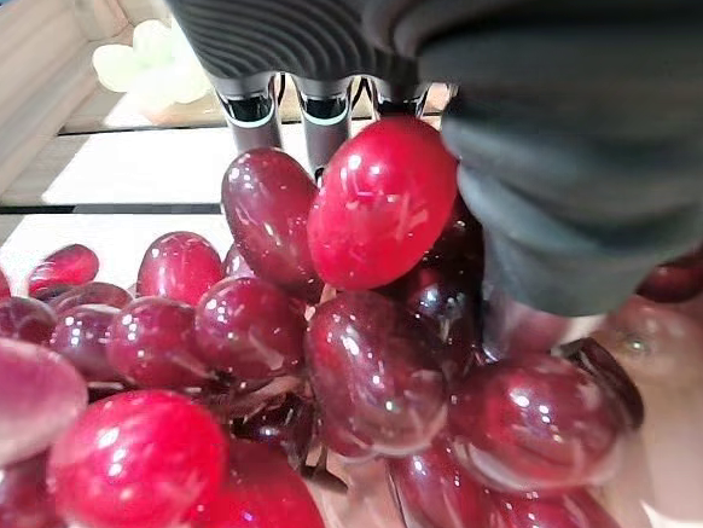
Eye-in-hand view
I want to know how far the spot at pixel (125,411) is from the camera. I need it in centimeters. Around 6.6 centimeters.
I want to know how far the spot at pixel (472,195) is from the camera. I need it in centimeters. Around 6.6 centimeters.
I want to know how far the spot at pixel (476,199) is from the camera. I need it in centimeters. Around 6.5 centimeters.
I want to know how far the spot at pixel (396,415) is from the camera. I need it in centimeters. Around 6.9 centimeters.
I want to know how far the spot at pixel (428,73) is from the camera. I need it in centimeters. Around 6.1 centimeters.
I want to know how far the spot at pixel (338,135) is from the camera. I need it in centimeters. Around 12.8 centimeters.
